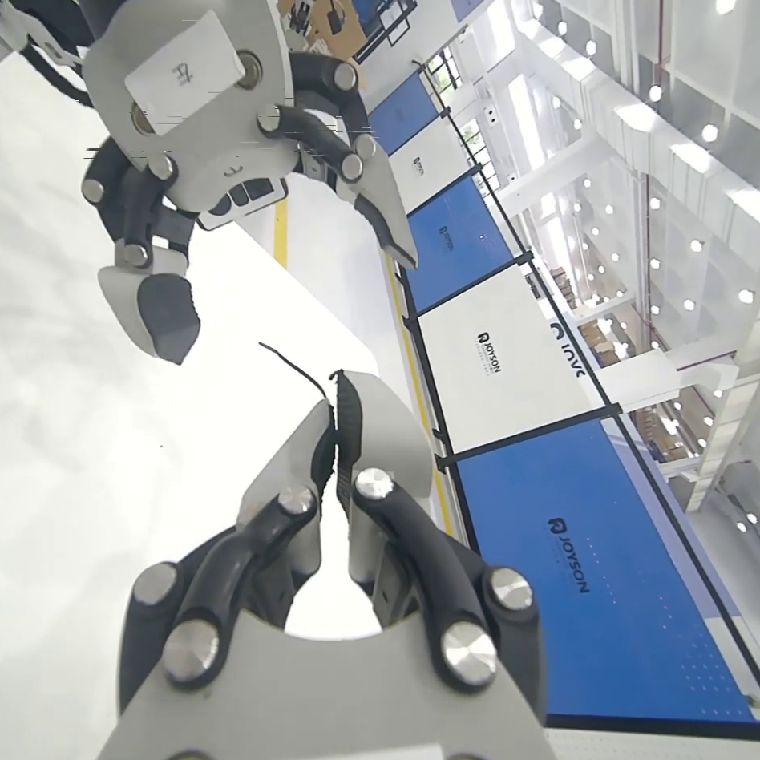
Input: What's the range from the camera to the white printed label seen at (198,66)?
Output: 0.128m
